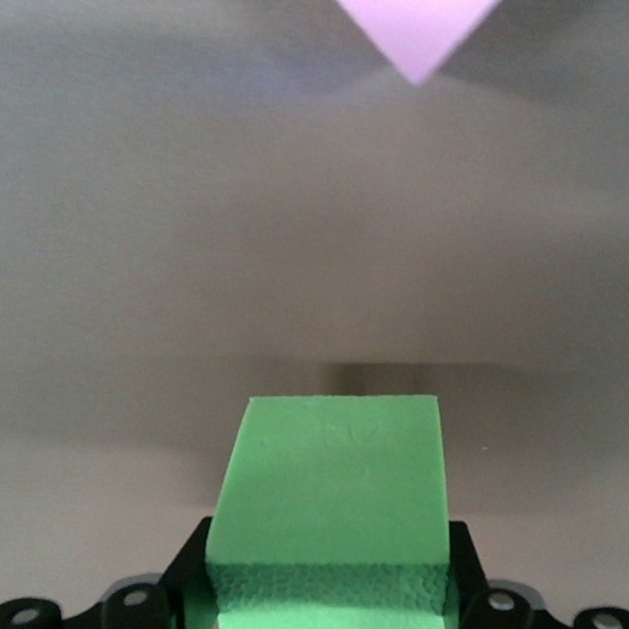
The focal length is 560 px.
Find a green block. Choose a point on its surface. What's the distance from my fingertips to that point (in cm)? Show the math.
Where the fingertips would meet: at (333, 562), depth ≈ 16.4 cm
Green block: at (330, 550), depth ≈ 13.4 cm
Forward = object depth - fingertip depth = 13.4 - 16.4 = -3.0 cm
Right of the fingertips ≈ 0.1 cm
Down from the fingertips ≈ -1.4 cm
Total distance = √(forward² + right² + down²) = √((-3.0)² + 0.1² + (-1.4)²) = 3.3 cm
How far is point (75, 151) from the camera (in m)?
0.163
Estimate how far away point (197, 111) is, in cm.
15.7
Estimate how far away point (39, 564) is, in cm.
26.4
